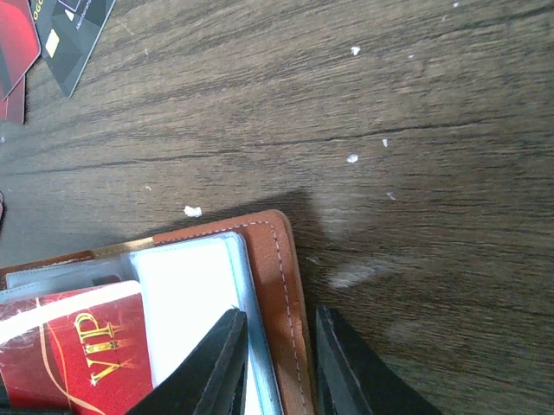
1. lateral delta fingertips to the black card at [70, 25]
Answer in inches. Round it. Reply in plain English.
To be in line with the black card at [70, 25], the fingertips should slide 4 inches to the left.
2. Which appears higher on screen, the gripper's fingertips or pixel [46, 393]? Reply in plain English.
The gripper's fingertips are higher in the frame.
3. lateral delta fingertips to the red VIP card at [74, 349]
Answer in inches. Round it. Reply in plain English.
To be in line with the red VIP card at [74, 349], the fingertips should slide 3 inches to the left.
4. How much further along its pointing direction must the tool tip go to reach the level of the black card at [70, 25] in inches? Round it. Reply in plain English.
Moving straight along its axis, the tool tip reaches the level of the black card at [70, 25] after 4 inches.
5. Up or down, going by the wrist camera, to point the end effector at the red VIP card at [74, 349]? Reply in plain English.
To point straight at the red VIP card at [74, 349], the robot's hand shifts in its camera picture down.
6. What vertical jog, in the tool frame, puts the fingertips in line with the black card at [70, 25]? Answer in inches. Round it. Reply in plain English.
For the arm to point straight at the black card at [70, 25], its up/down shift in gripper coordinates is 3 inches up.
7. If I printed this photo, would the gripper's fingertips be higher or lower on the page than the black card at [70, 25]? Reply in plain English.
The gripper's fingertips are lower in the photo.
